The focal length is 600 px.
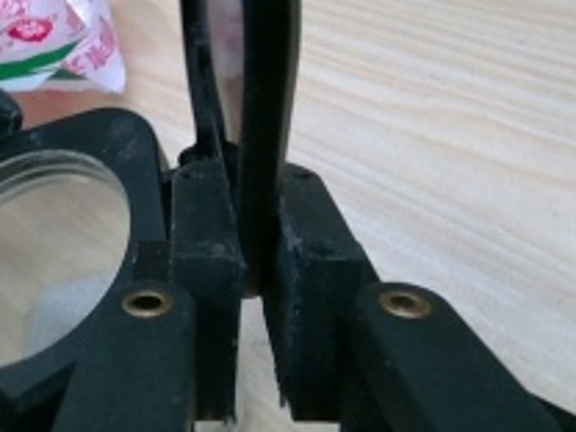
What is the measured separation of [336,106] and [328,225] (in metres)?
0.171

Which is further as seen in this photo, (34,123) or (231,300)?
(34,123)

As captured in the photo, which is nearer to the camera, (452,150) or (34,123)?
(452,150)

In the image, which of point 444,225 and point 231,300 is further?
point 444,225

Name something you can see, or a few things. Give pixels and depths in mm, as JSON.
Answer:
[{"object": "lid", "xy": [270, 6], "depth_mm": 57}]

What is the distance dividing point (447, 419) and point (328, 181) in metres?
0.175

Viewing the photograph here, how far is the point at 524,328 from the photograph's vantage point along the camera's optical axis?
191 millimetres

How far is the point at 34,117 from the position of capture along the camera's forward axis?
0.271 meters

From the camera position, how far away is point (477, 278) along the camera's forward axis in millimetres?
201

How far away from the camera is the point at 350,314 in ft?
0.248

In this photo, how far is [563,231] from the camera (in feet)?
0.679

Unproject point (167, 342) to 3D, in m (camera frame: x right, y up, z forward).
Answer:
(-0.013, -0.013, 0.063)

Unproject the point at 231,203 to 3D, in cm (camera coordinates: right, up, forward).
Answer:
(-0.8, 0.2, 8.7)

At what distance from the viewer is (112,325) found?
2.55 inches

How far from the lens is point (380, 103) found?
246mm

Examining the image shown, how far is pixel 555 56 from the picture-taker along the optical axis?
24.7 cm

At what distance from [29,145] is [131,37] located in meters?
0.163

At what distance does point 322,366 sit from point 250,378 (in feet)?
0.387
